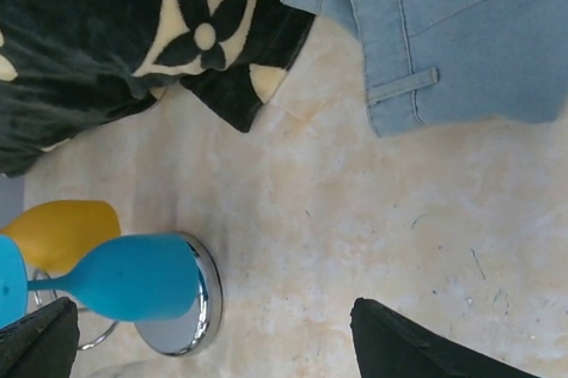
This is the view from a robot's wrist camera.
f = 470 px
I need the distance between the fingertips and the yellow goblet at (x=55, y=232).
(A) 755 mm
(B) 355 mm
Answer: B
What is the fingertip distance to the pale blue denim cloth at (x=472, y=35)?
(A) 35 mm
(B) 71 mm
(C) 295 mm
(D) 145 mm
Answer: C
